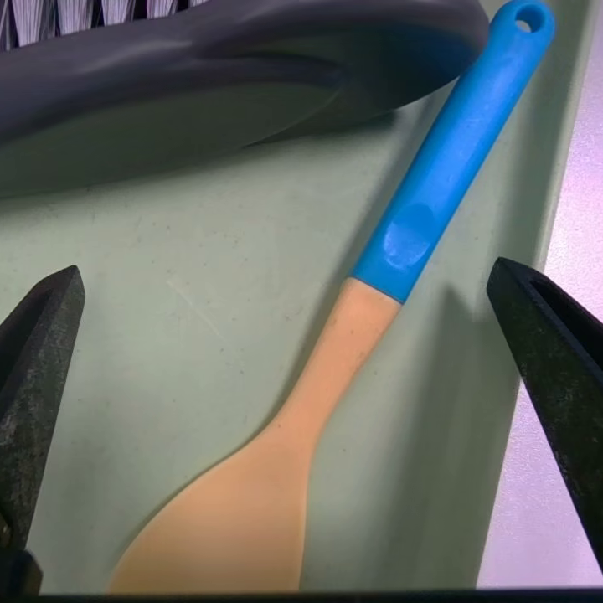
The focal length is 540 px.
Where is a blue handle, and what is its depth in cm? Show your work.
Position in the image: (489, 89)
Edges: (430, 130), (484, 160)
Size in pixels = sqrt((484 - 430)^2 + (160 - 130)^2) = 62 px
Actual size: about 1.4 cm
Depth = focal length * actual size / size in pixels = 540 * 1.4 / 62 = 12.2 cm
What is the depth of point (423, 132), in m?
0.143
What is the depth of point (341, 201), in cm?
14.1
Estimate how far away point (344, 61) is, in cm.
10.9
